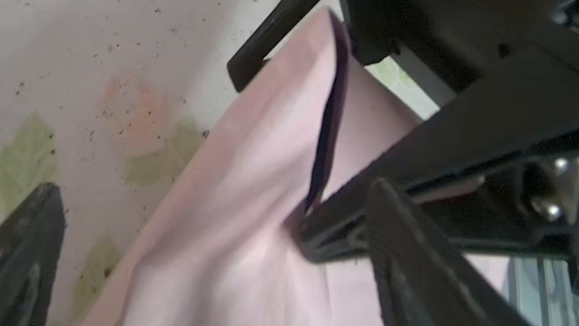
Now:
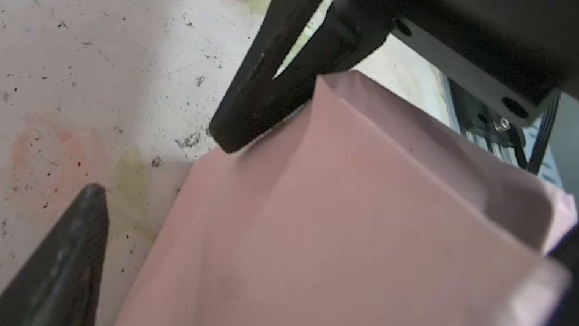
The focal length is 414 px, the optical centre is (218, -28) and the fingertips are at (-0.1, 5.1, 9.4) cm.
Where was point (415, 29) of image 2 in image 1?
[402, 48]
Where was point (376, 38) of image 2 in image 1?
[372, 50]
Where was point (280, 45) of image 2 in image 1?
[285, 18]
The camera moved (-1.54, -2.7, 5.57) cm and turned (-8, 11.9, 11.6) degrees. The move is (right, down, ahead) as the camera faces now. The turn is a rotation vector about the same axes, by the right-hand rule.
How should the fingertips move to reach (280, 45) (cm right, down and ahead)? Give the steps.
Match in image 1: (285, 18)
Lens distortion: small
With the camera's turn undone = (285, 18) rotated by (8, -11.9, -11.6) degrees = (201, -46)
Disparity in y = -46 - 45 = -91 px
Pixels from centre = -46 - (-28) = -18 px
Depth = (focal length * move down - pixels from centre * move ahead) / disparity = (414 * (-2.7) - (-18) * 5.57) / (-91) = (-1117.8 - (-100.26)) / (-91) = -1017.54 / (-91) = 11.2 cm
Right of the camera ≈ 1.7 cm
Down from the camera ≈ 1.8 cm
From the fingertips = (right, down, depth) - fingertips = (1.7, 1.8, 11.2) - (-0.1, 5.1, 9.4) = (1.8, -3.3, 1.8) cm
Between the fingers? no
